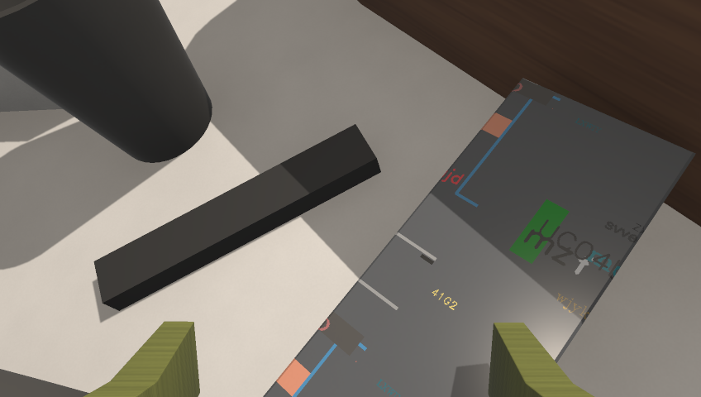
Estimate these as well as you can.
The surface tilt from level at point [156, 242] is 0 degrees.
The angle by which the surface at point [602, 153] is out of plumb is 90 degrees.
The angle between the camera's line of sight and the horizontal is 59 degrees.
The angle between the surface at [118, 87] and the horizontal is 84 degrees.
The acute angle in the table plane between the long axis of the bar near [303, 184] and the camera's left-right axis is 25 degrees.
